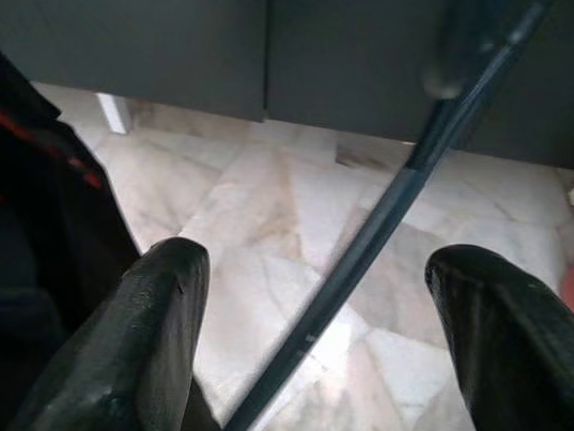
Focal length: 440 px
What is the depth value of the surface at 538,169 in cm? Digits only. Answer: 104.0
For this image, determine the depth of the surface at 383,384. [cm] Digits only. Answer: 77.5
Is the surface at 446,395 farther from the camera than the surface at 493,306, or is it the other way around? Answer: surface at 446,395
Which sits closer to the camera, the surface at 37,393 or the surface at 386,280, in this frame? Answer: surface at 37,393
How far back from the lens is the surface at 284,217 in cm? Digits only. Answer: 93.6
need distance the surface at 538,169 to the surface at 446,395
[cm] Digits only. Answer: 60.2
